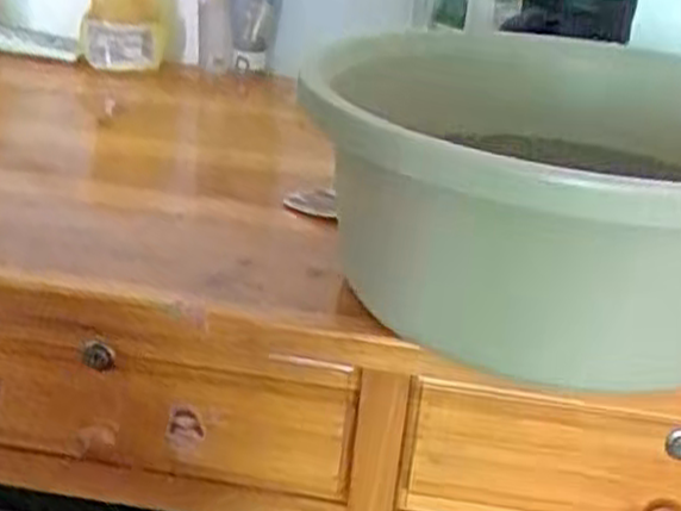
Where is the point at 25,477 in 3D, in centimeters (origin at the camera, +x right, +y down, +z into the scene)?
(-22.4, 15.8, 65.1)

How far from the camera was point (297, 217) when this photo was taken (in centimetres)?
70.3

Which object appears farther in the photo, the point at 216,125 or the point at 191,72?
the point at 191,72

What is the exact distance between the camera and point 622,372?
22.69 inches

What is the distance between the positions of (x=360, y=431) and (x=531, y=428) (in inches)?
4.21

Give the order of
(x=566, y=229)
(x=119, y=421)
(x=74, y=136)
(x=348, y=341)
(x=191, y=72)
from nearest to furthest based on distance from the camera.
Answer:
(x=566, y=229) → (x=348, y=341) → (x=119, y=421) → (x=74, y=136) → (x=191, y=72)

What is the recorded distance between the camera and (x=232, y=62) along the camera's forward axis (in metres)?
1.03

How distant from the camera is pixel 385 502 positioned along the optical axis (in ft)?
1.96

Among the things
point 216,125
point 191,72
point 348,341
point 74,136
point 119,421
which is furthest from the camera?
point 191,72

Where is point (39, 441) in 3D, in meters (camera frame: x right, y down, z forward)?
(-0.206, 0.128, 0.628)

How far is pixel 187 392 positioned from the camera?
0.59m

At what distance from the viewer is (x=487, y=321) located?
1.877ft

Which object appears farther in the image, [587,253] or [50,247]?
[50,247]

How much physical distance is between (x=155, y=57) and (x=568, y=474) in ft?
2.29

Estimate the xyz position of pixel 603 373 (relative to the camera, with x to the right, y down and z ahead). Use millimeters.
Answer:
(168, 75, 582)

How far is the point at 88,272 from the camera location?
594 millimetres

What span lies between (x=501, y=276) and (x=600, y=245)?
84mm

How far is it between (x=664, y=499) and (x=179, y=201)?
408 millimetres

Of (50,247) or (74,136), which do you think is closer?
(50,247)

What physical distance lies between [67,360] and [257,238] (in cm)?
16.0

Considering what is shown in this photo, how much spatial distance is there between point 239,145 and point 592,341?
0.46 meters

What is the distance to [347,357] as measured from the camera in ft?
1.81

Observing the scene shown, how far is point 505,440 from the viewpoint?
0.57m
